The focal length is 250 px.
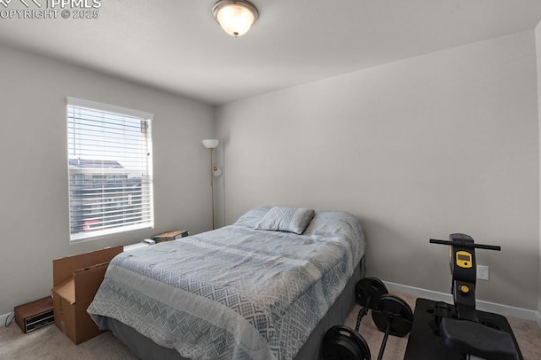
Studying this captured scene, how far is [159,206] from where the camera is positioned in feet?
11.4

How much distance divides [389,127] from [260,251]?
1922 mm

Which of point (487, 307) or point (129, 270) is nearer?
point (129, 270)

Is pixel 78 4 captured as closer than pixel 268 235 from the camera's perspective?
Yes

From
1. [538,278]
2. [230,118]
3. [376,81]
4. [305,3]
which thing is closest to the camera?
[305,3]

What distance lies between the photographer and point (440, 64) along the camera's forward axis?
245 cm

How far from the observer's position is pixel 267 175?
3.68 meters

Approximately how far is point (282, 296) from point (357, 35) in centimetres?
217

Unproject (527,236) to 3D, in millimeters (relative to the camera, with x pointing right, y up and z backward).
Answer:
(2199, -481, -2128)

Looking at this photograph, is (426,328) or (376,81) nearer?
(426,328)

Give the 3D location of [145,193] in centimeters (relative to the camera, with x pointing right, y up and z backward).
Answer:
(-166, -18, -339)

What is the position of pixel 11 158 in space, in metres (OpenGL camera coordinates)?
(-2.32, 0.20, -2.28)

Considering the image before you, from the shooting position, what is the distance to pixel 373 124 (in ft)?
9.27

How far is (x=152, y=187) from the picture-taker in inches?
134

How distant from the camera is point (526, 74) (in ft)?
6.88

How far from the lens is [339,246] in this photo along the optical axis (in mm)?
2223

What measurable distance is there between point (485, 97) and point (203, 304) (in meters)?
2.87

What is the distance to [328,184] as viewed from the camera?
10.4ft

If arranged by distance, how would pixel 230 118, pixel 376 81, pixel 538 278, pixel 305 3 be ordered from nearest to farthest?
1. pixel 305 3
2. pixel 538 278
3. pixel 376 81
4. pixel 230 118

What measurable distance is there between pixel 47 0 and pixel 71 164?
1538 millimetres

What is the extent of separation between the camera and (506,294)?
86.9 inches

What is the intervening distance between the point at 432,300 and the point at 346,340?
1446 millimetres

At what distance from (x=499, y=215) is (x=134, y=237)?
3.91 m
